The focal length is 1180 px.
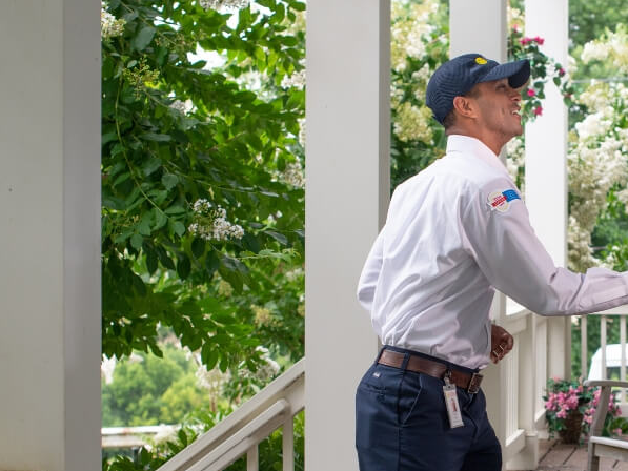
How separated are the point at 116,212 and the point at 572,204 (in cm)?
441

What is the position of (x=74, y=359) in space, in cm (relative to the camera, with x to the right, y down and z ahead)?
(-36, 19, 186)

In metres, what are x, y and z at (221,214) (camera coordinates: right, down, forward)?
(-0.25, -0.06, 3.36)

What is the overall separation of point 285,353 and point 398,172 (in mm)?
1906

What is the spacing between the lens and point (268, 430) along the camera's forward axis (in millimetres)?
3581

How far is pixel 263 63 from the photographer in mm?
4704

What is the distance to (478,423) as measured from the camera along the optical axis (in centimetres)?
278

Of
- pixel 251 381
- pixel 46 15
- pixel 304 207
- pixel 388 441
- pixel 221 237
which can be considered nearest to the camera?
pixel 46 15

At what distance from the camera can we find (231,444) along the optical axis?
11.3 feet

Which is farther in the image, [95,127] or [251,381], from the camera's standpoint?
[251,381]

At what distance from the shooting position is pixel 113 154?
3535mm

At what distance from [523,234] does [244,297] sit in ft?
13.4

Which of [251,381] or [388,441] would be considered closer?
[388,441]

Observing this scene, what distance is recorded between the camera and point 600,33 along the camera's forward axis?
846 inches

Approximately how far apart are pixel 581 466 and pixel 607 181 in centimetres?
208

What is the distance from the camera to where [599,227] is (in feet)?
53.5

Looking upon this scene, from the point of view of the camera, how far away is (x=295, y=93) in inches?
180

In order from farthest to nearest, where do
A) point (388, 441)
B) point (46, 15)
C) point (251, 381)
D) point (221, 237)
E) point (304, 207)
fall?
point (251, 381) > point (304, 207) > point (221, 237) > point (388, 441) > point (46, 15)

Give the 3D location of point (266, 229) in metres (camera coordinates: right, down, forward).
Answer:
(-0.14, -0.02, 3.73)

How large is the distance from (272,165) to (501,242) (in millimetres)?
2057

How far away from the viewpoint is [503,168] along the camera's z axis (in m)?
2.93

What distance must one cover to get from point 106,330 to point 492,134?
1753 mm

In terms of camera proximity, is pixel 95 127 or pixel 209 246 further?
pixel 209 246
